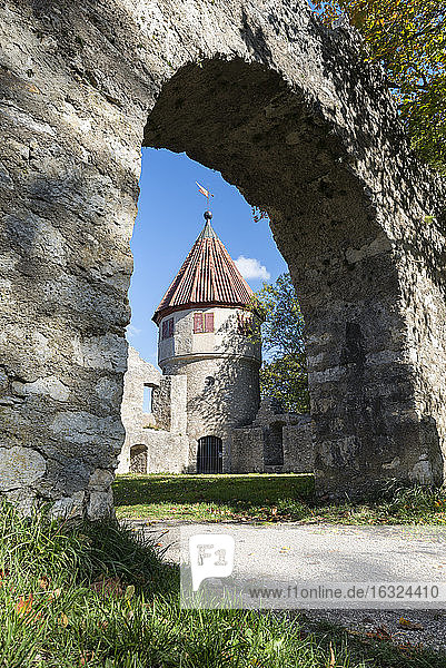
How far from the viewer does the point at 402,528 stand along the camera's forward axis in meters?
3.83

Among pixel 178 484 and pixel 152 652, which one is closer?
pixel 152 652

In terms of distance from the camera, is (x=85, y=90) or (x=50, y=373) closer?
(x=50, y=373)

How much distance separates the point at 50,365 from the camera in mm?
2199

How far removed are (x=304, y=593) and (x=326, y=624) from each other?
344 millimetres

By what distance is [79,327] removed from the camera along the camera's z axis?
235 cm

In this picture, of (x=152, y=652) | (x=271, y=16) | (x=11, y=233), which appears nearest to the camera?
(x=152, y=652)

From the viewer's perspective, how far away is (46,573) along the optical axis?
5.47 feet

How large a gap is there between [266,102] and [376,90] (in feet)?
6.14

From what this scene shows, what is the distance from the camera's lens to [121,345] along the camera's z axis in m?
2.51

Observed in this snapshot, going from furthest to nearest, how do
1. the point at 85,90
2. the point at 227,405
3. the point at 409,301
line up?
the point at 227,405, the point at 409,301, the point at 85,90

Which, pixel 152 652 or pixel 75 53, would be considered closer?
pixel 152 652

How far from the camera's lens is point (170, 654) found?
1326 millimetres

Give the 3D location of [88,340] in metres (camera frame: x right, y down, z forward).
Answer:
(-0.66, 0.03, 2.38)

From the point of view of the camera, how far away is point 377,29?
17.4 ft

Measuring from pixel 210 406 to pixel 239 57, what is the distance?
19363 mm

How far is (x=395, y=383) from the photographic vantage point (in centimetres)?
491

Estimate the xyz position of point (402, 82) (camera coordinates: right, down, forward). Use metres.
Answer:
(2.13, -2.98, 5.80)

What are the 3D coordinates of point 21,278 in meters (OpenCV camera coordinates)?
(-0.90, -0.24, 2.17)

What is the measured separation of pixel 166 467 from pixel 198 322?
22.1 ft

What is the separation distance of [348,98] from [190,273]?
2012 cm

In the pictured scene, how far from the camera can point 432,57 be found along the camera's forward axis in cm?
556

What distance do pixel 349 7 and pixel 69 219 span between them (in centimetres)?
478
